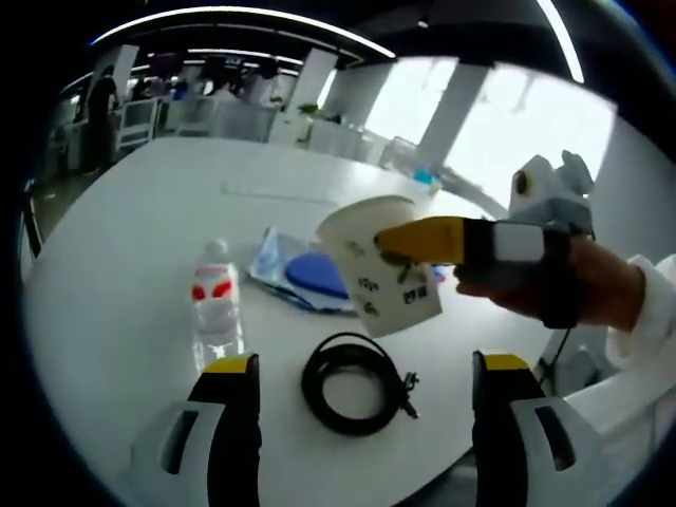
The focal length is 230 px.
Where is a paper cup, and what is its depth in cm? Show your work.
Position in the image: (395, 296)
Edges: (359, 201), (402, 329)
Size in the image = √((402 − 359)² + (329 − 201)²) = 135 px
True size ≈ 8.1 cm
Depth = focal length × true size / size in the image = 230 × 8.1 / 135 = 13.8 cm
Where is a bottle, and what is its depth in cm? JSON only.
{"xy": [217, 312], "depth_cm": 16.4}
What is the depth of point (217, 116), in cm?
101.1
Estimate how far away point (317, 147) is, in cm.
146.5
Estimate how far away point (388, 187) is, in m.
0.92
